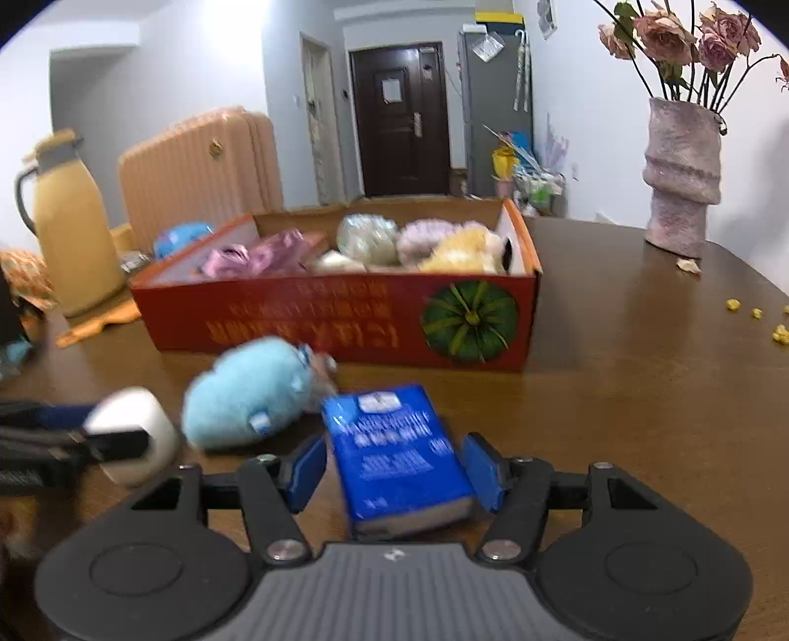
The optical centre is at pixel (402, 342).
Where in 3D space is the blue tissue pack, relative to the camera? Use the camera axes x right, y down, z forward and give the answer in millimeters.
(2, 47, 145)
